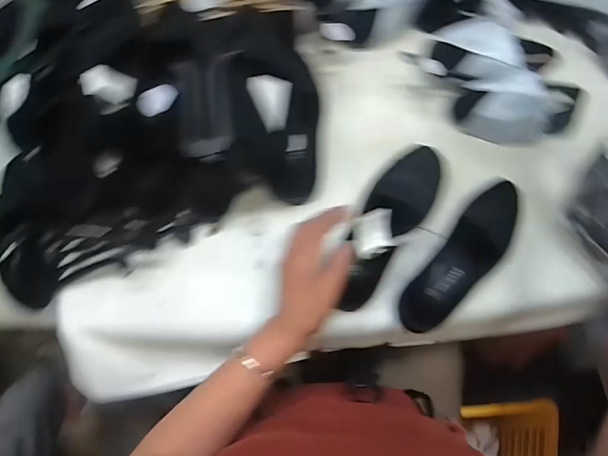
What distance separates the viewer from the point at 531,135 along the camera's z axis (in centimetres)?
61.6

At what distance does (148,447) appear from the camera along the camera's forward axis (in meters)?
0.364

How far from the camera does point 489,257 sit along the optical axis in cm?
54.0

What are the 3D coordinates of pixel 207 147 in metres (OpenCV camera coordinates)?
(-0.117, -0.100, 0.493)

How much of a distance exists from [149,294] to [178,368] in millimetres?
106

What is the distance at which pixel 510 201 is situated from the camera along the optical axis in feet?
1.841

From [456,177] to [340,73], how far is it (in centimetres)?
25.3

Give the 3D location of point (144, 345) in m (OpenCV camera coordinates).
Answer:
(-0.201, 0.151, 0.486)

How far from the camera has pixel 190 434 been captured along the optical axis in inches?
14.89

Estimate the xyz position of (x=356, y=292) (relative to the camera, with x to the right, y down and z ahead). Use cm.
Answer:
(6.8, 8.1, 51.9)

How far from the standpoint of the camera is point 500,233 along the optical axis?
0.549 m

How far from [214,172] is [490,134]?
45.1 centimetres

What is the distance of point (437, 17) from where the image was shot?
0.699 metres

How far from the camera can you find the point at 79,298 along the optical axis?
19.31 inches

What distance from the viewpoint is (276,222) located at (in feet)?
1.907
